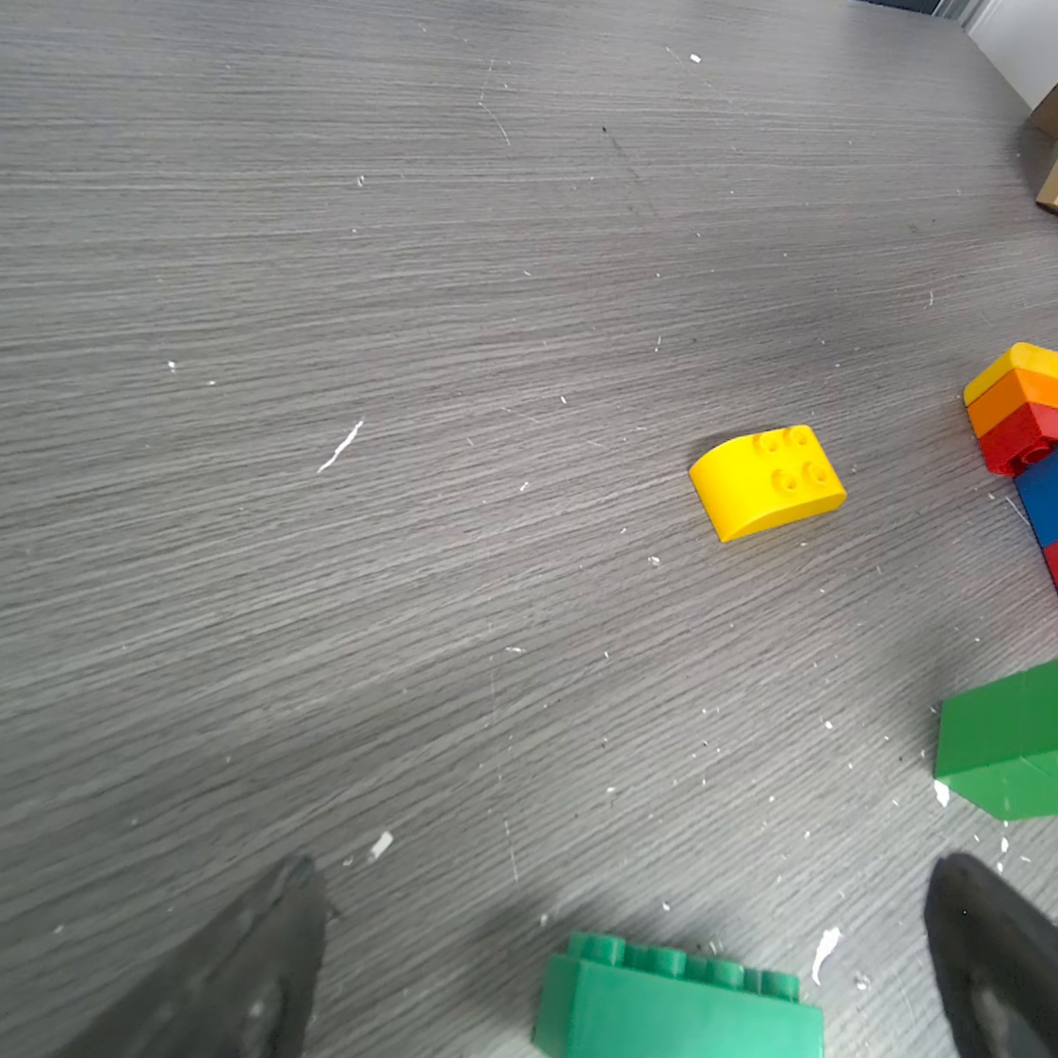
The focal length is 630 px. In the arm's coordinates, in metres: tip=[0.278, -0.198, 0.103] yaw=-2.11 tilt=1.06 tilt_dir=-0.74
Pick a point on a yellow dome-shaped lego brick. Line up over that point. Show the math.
Yellow dome-shaped lego brick: at (764, 482)
Spot straight below the gripper: (504, 921)
Error right in the image ≈ 0.082 m
Error up in the image ≈ 0.136 m
Image right, in the arm's axes = (cos(yaw), sin(yaw)) = (cos(-2.11), sin(-2.11)) = (-0.513, -0.858)
Image up, in the arm's axes = (-sin(yaw), cos(yaw)) = (0.858, -0.513)
Move = error right × image right + error up × image up = 0.082 × (-0.513, -0.858) + 0.136 × (0.858, -0.513) = (0.075, -0.140) m
New position = tip + move = (0.278, -0.198) + (0.075, -0.140) = (0.353, -0.338) m
Distance to move = √(0.075² + (-0.140)²) = 0.159 m
Lined up before moving (within 0.02 m)? 0.159 ≥ 0.02, so no
